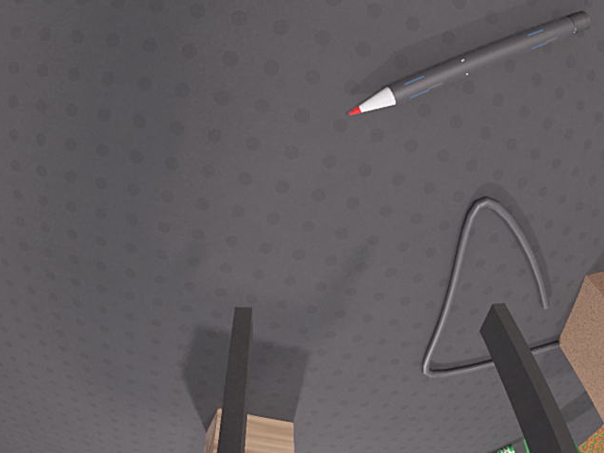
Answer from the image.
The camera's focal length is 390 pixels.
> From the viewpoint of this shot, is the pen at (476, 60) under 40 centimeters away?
Yes.
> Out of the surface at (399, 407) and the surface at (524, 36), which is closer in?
The surface at (524, 36).
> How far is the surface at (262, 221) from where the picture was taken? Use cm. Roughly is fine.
Roughly 20 centimeters.
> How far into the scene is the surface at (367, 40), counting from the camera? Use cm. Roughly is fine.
Roughly 15 centimeters.
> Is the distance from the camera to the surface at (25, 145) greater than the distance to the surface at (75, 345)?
No.
